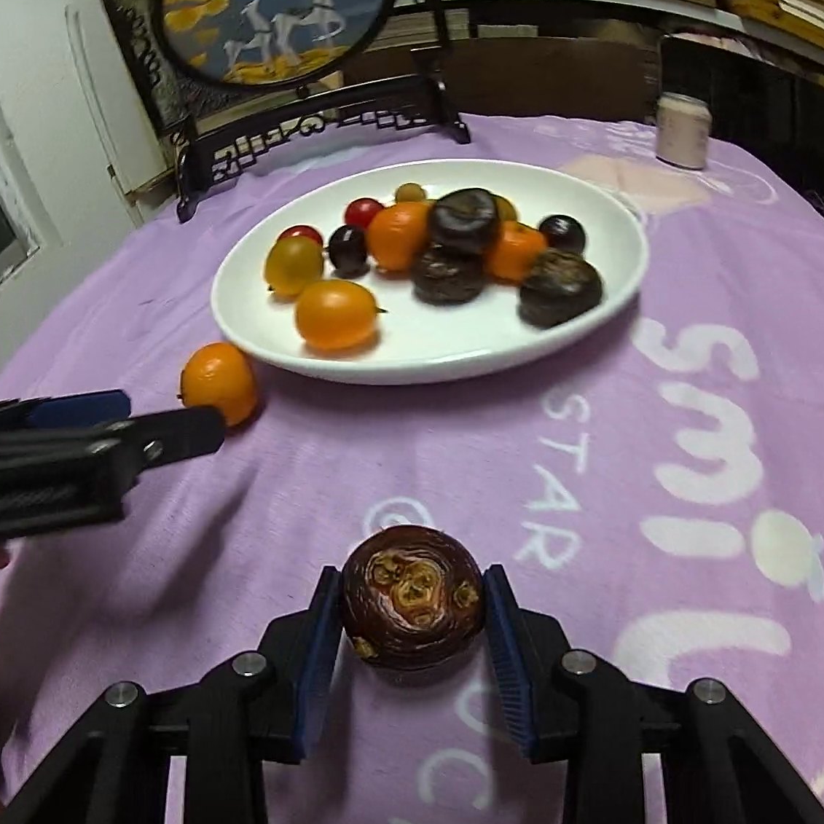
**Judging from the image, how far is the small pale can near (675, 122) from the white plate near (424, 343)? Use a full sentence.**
The real-world distance between the small pale can near (675, 122) and the white plate near (424, 343) is approximately 441 millimetres.

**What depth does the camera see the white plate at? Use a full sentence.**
The camera sees the white plate at a depth of 211 millimetres.

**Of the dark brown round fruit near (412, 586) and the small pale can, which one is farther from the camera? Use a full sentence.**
Depth comparison of the small pale can and the dark brown round fruit near (412, 586): the farther is the small pale can.

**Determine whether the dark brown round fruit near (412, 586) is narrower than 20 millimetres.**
no

